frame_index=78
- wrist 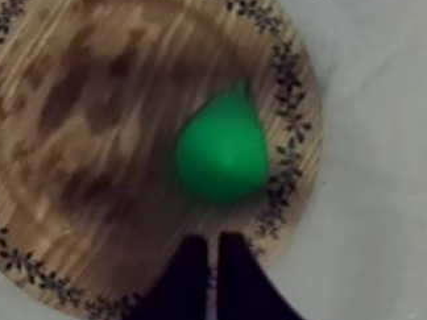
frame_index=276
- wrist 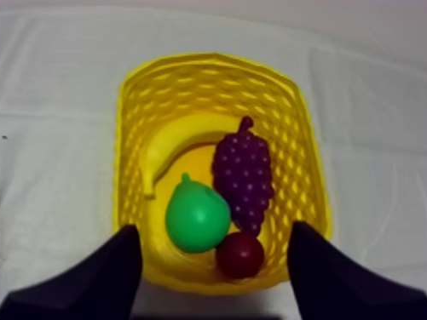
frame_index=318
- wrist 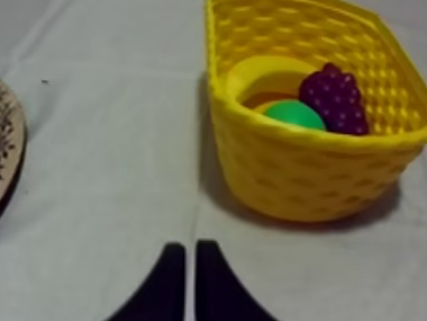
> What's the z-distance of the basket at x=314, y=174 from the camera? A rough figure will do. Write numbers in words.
Twenty-eight centimetres
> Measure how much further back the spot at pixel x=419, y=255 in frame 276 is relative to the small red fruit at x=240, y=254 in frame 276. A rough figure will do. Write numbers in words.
Seven centimetres
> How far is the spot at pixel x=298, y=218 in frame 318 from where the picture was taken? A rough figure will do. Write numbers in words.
Thirty-two centimetres
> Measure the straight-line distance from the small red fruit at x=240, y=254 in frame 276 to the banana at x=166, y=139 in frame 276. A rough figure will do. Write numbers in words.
Fourteen centimetres
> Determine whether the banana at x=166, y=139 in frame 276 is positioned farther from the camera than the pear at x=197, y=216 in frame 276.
Yep
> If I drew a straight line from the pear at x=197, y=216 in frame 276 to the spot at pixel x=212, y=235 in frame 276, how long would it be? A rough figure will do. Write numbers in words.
Two centimetres
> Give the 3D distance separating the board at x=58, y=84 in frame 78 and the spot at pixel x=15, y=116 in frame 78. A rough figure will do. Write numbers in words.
Four centimetres
